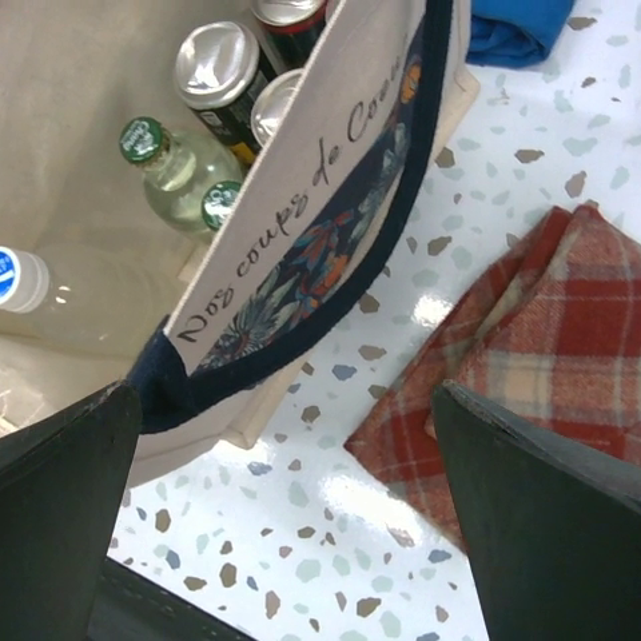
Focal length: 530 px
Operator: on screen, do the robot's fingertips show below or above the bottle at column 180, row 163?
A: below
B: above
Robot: A
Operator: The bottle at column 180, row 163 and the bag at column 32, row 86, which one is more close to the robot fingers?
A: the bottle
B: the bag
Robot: A
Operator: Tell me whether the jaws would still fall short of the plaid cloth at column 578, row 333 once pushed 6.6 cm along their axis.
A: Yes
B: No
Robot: A
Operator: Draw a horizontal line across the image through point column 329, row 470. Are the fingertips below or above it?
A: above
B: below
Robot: A
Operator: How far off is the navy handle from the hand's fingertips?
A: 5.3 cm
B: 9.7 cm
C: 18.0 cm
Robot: A
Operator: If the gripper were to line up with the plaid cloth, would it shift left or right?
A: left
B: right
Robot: B
